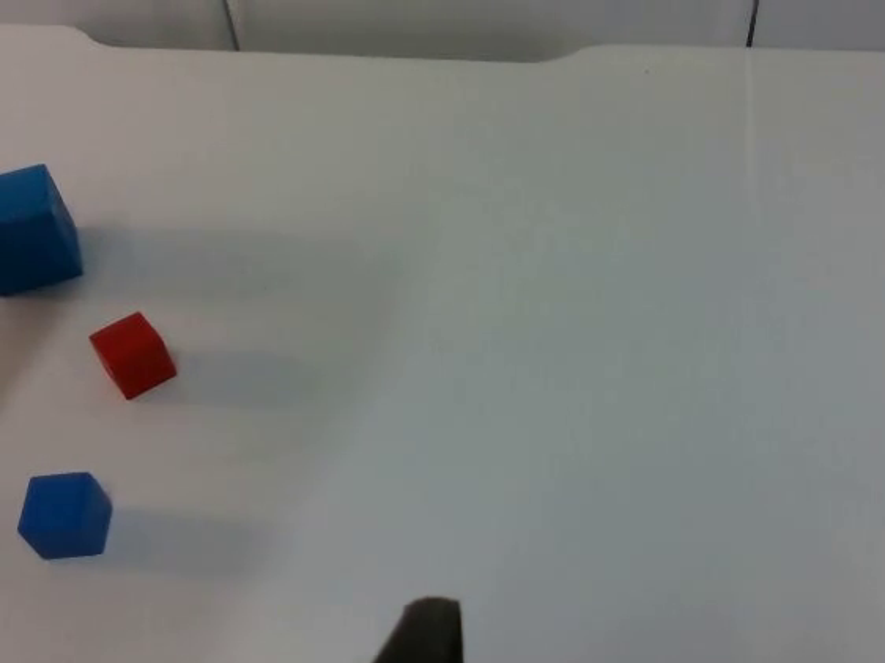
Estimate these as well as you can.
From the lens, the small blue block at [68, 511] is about 43.8 cm away.
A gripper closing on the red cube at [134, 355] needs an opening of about 3.1 cm.
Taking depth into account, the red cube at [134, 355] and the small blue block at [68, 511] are 9.8 cm apart.
